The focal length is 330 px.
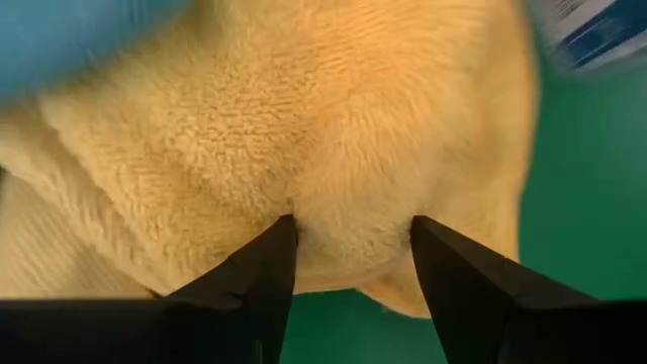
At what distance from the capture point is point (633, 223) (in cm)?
14.4

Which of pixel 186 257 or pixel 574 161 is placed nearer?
pixel 186 257

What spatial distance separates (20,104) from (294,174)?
0.274ft

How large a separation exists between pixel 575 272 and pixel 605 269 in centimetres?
1.4

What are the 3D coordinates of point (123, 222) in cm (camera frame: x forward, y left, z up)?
(10.2, 6.3, -1.3)

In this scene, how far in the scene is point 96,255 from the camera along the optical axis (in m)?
0.105

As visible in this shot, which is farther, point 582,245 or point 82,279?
point 582,245

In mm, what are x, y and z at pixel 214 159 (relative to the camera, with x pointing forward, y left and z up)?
(106, 35, 8)

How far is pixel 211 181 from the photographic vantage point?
10.6cm

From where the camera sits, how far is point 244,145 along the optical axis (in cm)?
10.7

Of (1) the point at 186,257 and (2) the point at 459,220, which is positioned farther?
(2) the point at 459,220

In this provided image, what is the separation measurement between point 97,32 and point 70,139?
0.108 feet

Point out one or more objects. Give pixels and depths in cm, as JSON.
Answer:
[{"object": "yellow towel", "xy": [334, 120], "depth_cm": 10.9}]

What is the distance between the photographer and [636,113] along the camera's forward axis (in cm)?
14.8

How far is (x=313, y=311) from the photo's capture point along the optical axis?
0.129m

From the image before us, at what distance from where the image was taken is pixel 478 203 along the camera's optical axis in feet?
0.417

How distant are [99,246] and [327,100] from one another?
87 mm

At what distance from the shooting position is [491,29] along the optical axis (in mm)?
120
